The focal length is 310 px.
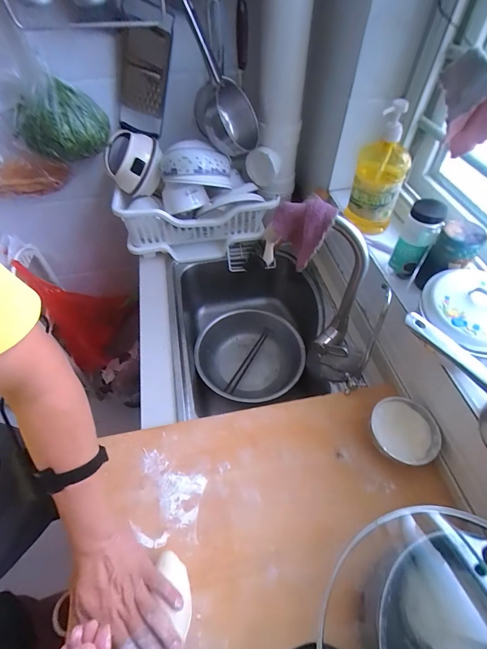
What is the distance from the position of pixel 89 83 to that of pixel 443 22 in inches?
33.13

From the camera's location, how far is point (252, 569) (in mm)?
494

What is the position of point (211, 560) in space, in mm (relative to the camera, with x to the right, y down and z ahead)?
(-52, 377, 501)

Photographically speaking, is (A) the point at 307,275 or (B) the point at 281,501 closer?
(B) the point at 281,501

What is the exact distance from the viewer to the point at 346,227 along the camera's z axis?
1.658ft

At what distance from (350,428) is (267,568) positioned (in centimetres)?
27.5

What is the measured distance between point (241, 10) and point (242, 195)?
39.0 cm

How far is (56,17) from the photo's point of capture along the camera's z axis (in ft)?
2.161

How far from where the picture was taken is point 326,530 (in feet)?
1.698

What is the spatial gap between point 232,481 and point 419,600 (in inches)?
13.05

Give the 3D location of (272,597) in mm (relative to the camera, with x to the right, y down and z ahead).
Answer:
(43, 410, 470)

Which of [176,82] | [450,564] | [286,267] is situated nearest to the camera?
[450,564]

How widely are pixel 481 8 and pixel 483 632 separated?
3.227 ft

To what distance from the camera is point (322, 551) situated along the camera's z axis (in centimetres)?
50.0

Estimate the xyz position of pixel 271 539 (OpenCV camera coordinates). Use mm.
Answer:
(46, 355, 516)

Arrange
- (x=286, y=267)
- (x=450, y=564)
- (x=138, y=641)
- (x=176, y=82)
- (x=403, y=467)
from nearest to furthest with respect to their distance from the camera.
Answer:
(x=138, y=641)
(x=450, y=564)
(x=403, y=467)
(x=176, y=82)
(x=286, y=267)

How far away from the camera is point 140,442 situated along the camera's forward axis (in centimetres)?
60.1

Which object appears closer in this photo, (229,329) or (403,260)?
(403,260)

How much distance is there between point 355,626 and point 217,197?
2.896 feet

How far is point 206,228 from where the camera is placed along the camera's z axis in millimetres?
922

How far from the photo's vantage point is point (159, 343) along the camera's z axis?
2.599 ft

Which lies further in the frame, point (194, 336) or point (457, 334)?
point (194, 336)

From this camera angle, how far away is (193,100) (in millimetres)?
783
